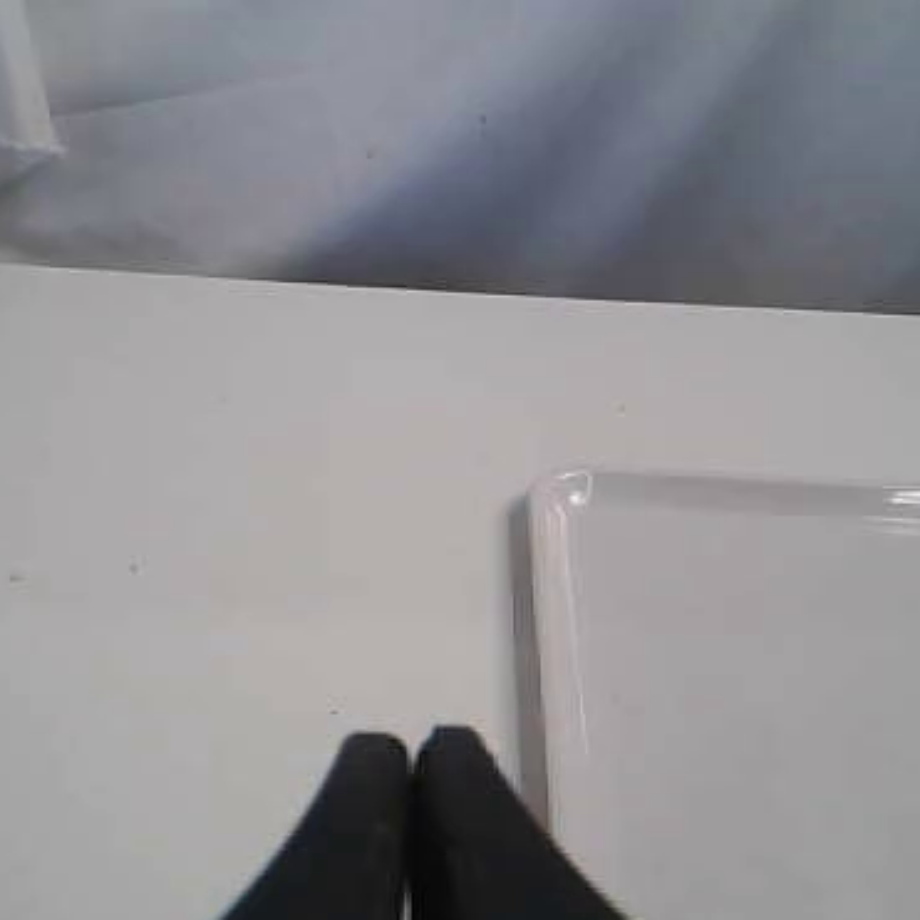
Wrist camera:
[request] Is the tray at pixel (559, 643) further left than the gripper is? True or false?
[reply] False
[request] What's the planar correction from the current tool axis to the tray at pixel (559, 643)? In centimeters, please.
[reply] right: 5.3, down: 11.1
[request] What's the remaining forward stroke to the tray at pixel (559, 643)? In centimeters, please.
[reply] 28.4
